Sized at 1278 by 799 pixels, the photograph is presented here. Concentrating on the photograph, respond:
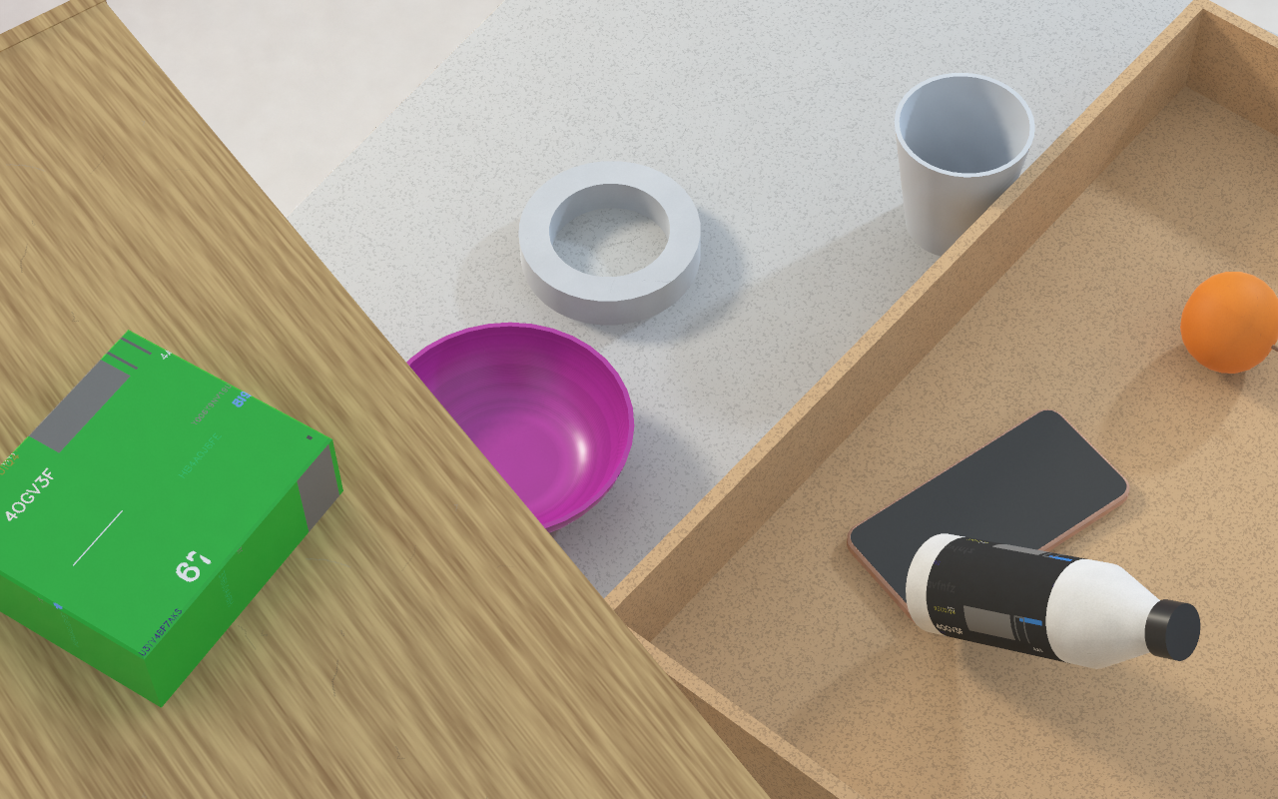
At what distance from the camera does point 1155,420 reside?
4.901ft

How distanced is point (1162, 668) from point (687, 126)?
48.9 centimetres

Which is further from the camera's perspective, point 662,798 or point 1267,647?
point 1267,647

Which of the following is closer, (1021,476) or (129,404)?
(129,404)

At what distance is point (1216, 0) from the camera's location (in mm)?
2840

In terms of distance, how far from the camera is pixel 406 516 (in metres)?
0.697

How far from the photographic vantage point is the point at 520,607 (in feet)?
2.228

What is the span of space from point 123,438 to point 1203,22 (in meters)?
1.079

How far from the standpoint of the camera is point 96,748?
65.6 centimetres

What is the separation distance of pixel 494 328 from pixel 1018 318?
325 mm

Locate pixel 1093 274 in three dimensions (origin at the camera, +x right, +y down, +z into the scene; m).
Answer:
(0.285, -0.078, 1.561)

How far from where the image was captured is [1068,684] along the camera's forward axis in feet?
4.561

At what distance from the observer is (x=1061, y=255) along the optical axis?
61.81 inches

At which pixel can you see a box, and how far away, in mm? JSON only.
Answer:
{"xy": [154, 513], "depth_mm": 667}

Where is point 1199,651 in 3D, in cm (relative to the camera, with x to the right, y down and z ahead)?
(31.5, 14.2, 140.1)

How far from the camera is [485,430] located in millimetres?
1498

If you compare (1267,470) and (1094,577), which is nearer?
(1094,577)

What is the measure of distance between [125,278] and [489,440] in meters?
0.750
